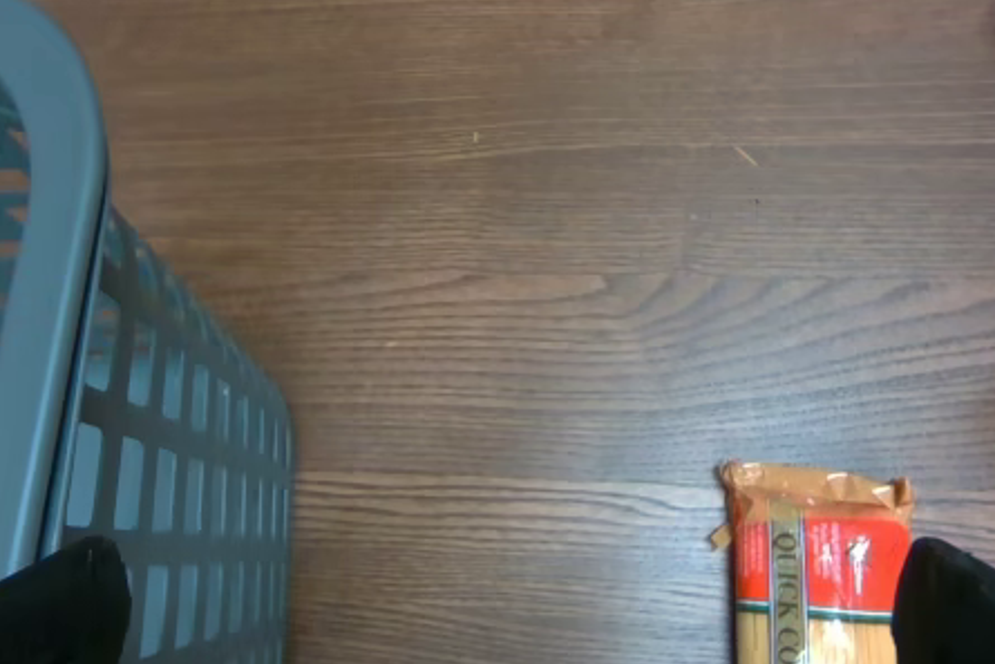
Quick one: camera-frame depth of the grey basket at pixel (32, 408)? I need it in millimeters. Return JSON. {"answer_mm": 149}
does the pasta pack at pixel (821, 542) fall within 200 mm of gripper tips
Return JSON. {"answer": false}
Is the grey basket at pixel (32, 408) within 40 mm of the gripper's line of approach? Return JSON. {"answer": false}
